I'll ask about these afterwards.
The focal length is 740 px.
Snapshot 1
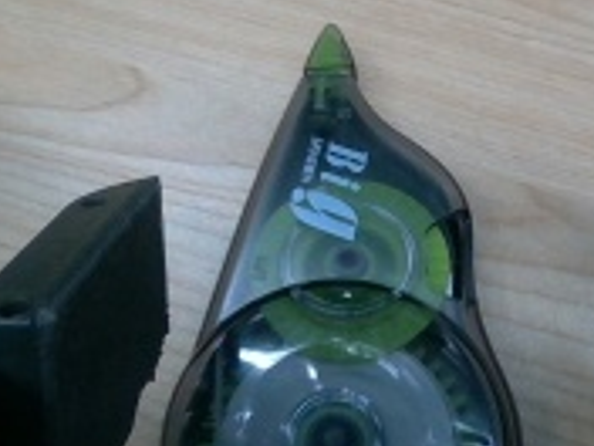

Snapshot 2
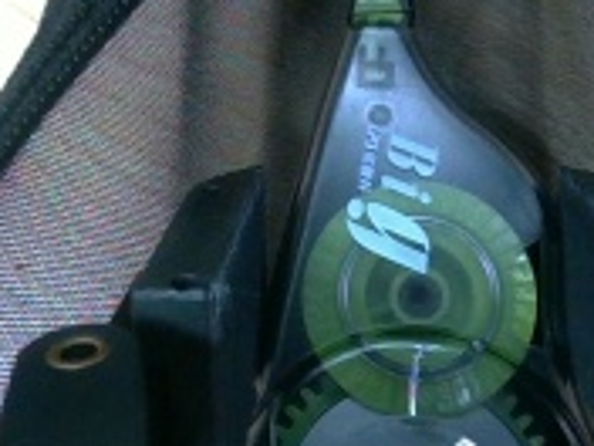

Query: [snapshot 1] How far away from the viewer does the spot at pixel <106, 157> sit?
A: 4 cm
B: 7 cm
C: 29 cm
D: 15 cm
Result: D
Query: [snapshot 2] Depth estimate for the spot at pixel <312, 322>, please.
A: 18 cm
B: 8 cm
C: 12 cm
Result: B
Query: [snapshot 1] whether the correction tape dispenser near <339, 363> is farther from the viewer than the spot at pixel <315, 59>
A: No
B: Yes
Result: A
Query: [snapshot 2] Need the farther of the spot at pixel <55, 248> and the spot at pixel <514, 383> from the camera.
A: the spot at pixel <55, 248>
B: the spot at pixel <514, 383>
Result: A
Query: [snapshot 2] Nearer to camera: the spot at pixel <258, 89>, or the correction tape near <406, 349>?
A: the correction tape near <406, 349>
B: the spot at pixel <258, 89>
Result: A
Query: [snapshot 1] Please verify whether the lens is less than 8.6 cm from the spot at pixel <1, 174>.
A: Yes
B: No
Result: B
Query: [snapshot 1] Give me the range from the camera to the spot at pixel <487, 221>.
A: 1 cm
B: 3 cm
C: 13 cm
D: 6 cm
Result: C
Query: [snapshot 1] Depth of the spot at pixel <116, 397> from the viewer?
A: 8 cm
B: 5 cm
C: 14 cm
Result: A
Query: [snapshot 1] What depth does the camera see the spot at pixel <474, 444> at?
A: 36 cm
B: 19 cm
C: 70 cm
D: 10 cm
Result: D
